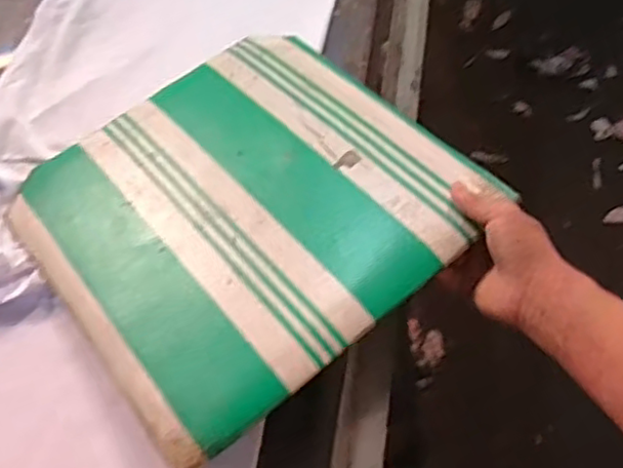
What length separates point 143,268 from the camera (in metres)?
0.639

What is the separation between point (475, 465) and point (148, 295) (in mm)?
1037

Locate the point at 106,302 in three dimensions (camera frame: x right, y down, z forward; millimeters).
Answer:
(-186, 63, 631)

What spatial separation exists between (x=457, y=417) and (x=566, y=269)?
102.8 centimetres

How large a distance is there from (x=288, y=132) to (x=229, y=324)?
225 millimetres

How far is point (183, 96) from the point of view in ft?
2.567

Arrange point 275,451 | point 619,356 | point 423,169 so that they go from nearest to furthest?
point 619,356
point 275,451
point 423,169

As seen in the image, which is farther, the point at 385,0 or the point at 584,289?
the point at 385,0

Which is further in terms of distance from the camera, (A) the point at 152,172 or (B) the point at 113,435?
(A) the point at 152,172

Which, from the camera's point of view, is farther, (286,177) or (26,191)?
(26,191)

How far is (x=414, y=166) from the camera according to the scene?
0.647 m

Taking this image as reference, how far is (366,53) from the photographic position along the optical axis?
0.823 meters

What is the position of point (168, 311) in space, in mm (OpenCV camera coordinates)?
(-125, 69, 606)

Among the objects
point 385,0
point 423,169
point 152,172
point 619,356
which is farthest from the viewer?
point 385,0

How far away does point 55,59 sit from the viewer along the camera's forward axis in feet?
2.802

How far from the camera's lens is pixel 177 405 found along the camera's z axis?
1.814ft

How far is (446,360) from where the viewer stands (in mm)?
1518

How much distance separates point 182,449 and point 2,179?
396 millimetres

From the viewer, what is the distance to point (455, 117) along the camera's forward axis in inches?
78.07

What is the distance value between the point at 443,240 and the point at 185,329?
24.0 centimetres

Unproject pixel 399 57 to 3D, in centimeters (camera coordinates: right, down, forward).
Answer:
(10.8, -21.5, 82.0)

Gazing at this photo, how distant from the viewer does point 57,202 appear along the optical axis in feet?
2.376

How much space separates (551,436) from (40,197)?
3.737ft
